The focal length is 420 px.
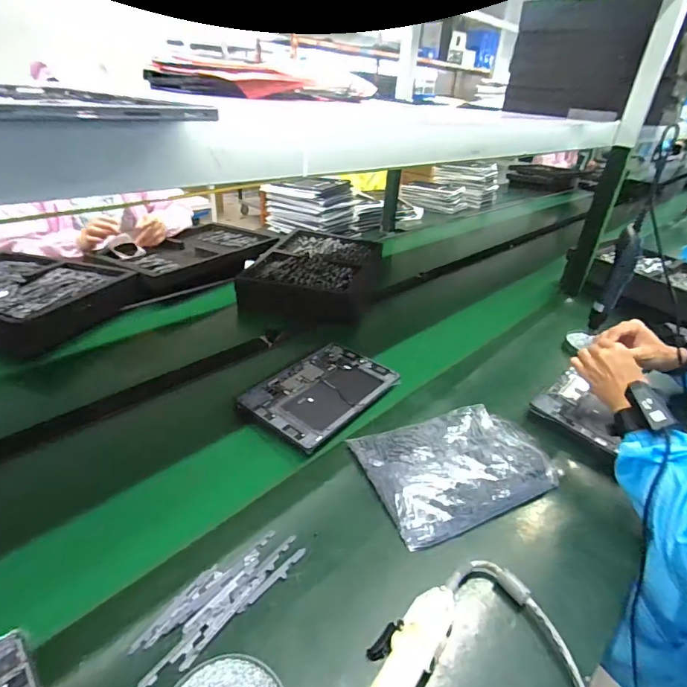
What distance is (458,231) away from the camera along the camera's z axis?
5.968 feet

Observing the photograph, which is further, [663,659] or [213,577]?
[663,659]

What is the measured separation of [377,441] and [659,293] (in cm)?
93.6

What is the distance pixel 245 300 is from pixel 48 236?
581 millimetres

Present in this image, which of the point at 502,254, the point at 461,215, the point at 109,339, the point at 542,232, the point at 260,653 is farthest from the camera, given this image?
the point at 461,215

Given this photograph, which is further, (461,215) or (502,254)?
(461,215)

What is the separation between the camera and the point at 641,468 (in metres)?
0.55

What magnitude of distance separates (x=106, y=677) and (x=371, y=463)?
1.169ft

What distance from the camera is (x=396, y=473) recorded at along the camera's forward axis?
1.911 ft

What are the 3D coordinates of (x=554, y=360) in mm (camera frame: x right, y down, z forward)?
(456, 36, 907)

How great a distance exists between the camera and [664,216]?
2154mm

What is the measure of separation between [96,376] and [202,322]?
0.27 m

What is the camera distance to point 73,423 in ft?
2.23

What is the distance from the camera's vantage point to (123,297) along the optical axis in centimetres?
93.8

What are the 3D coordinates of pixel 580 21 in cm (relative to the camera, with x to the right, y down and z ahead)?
(77.7, -105.6, 134.0)

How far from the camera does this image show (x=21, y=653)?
1.186ft

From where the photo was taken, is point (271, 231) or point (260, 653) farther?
point (271, 231)

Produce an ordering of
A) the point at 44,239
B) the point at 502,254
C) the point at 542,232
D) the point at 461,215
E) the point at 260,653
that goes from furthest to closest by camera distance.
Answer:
the point at 461,215 > the point at 542,232 > the point at 502,254 > the point at 44,239 > the point at 260,653

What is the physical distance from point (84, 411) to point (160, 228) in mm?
621

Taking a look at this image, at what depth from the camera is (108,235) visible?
108.2 centimetres

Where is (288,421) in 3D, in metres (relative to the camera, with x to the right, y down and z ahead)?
(-0.086, 0.121, 0.667)

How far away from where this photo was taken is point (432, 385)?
780 millimetres

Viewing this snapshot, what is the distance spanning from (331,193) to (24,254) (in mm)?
862
